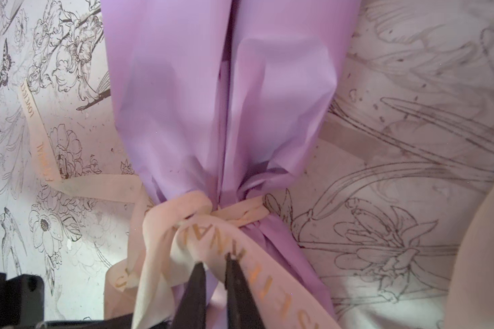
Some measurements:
Question: What lateral correction lines the TCP up with the knot at pixel (x=194, y=218)?
Answer: 0.7 cm left

Question: how far forward must the claw go to be level with the knot at pixel (x=194, y=218)
Answer: 1.0 cm

